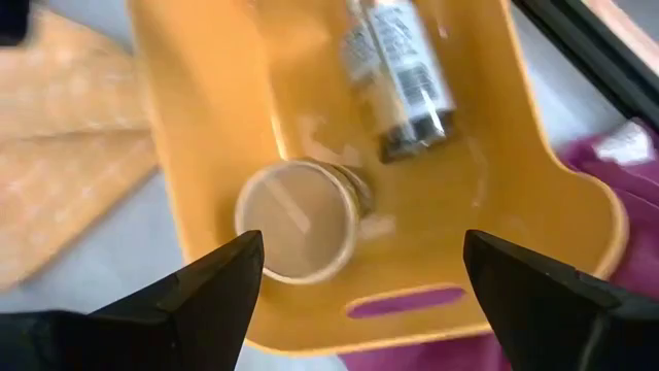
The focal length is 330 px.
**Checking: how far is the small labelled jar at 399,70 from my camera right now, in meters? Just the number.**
0.190

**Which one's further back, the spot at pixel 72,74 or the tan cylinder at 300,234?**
spot at pixel 72,74

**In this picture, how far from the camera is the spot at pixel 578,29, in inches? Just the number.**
8.5

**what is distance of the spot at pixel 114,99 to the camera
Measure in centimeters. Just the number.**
24.6

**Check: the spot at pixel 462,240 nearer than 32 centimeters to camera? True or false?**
true

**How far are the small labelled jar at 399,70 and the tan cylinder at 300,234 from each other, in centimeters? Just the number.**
10.9

